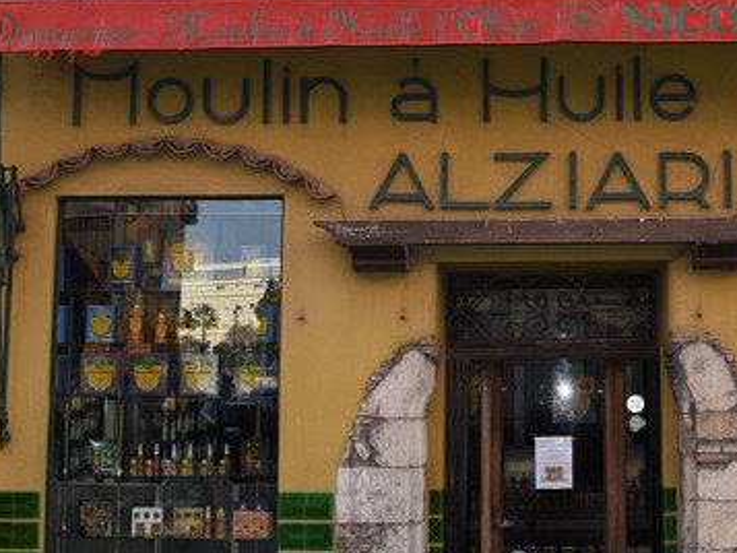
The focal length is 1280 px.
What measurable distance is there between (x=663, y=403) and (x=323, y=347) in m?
1.98

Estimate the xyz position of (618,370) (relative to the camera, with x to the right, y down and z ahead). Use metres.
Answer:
(1.51, 0.57, 7.67)

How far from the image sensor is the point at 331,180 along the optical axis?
7451mm

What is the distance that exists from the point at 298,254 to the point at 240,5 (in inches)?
57.4

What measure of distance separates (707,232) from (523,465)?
1.91m

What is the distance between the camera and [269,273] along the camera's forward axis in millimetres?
7663

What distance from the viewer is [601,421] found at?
771 cm

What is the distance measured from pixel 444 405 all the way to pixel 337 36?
232 cm

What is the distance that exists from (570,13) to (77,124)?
2991 millimetres

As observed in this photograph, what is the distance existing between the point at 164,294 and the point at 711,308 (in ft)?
10.5

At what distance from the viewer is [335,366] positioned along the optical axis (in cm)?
739

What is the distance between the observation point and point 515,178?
7.26 meters

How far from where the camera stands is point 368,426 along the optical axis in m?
7.30

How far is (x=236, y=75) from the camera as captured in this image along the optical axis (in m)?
7.58

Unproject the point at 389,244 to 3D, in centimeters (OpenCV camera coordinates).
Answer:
(12, -18, 709)

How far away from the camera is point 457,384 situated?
7767 millimetres

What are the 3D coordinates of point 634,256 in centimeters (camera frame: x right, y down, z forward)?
(153, -11, 725)

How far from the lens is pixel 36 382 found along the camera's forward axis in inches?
304
